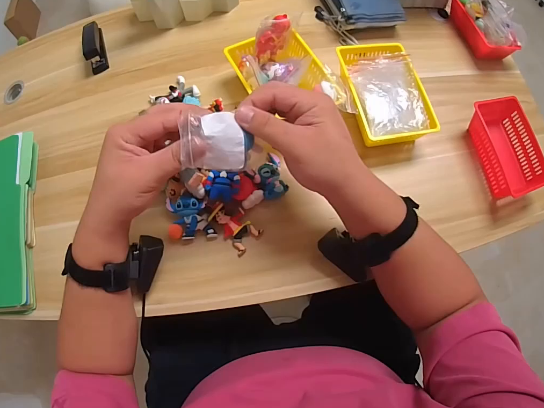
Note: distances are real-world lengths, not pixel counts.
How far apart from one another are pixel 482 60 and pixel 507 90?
75 mm

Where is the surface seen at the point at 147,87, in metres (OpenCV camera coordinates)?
(-0.197, -0.189, 0.483)

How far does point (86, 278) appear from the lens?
1.017 feet

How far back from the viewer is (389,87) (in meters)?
0.420

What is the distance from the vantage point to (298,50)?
460 millimetres

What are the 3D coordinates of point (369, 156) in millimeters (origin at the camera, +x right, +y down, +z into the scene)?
(143, -67, 465)

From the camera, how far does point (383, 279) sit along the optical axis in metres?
0.364

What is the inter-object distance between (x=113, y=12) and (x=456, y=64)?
682 mm

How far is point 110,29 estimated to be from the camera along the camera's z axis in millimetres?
521

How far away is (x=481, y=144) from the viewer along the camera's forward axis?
0.438 metres

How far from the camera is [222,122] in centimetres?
29.5

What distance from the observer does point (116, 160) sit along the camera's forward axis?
285 mm

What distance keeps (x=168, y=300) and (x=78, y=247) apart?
14.4cm

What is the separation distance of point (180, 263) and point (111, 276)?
0.355 feet

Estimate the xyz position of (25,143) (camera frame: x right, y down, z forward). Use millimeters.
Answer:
(-407, -97, 431)

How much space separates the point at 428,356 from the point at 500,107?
0.406m

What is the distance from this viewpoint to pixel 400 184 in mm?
457

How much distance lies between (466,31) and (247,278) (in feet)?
2.002
